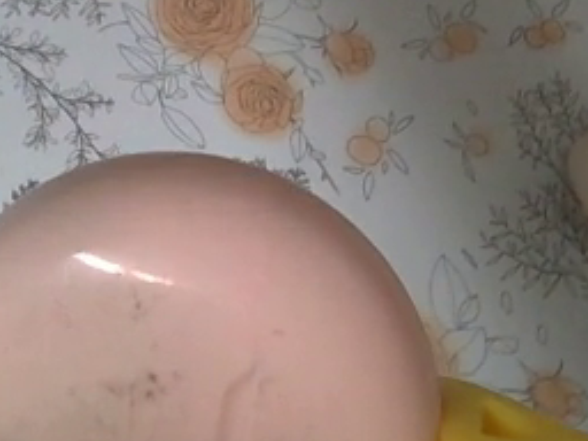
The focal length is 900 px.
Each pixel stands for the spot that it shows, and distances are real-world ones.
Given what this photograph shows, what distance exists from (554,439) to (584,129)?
287 mm

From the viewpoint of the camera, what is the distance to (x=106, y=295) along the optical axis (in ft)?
0.246

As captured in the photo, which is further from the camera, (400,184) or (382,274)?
(400,184)

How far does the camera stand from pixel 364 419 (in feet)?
0.255

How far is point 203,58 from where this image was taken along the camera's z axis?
33.2 cm

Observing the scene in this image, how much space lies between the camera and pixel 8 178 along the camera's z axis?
0.309 metres

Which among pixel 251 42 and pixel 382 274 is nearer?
pixel 382 274

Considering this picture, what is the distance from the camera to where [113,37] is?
1.075ft

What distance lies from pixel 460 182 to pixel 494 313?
4.7 cm

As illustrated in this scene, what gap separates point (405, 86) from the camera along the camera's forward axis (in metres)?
0.343

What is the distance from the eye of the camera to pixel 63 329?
2.98 inches

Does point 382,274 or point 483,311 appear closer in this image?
point 382,274

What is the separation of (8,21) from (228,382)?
11.02 inches

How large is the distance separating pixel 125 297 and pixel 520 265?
0.907 ft

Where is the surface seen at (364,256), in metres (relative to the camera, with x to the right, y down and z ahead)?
(0.006, 0.003, 0.083)

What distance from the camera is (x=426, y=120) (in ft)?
1.120

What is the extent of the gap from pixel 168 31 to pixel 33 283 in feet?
0.880

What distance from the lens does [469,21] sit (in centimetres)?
35.4

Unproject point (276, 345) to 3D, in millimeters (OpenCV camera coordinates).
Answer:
(-2, 10, 76)

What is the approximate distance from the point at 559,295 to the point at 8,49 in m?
0.217

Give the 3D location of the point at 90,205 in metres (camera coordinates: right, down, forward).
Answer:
(-0.018, -0.001, 0.077)
